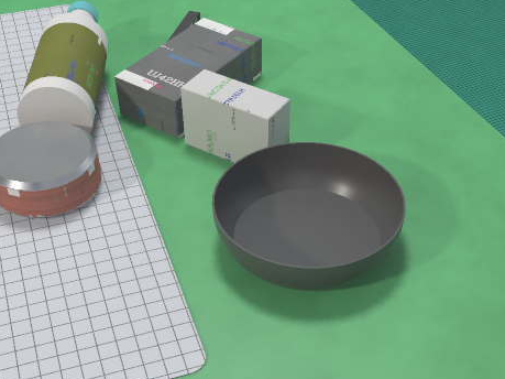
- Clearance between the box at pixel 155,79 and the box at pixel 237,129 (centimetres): 0.7 centimeters
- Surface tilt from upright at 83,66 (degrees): 46 degrees
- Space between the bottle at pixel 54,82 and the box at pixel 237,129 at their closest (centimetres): 7.3 centimeters
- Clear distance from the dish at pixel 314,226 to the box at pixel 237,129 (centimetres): 0.9 centimeters
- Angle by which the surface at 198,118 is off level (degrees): 90 degrees
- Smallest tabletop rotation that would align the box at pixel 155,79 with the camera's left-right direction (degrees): 55 degrees
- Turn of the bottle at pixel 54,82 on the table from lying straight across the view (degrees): 89 degrees
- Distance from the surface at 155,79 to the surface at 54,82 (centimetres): 8.7 centimeters
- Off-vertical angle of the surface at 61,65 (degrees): 80 degrees
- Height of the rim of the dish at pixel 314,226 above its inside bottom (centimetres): 3.5 centimeters
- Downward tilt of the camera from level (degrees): 40 degrees
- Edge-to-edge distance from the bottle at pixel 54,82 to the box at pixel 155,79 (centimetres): 1.4 centimeters
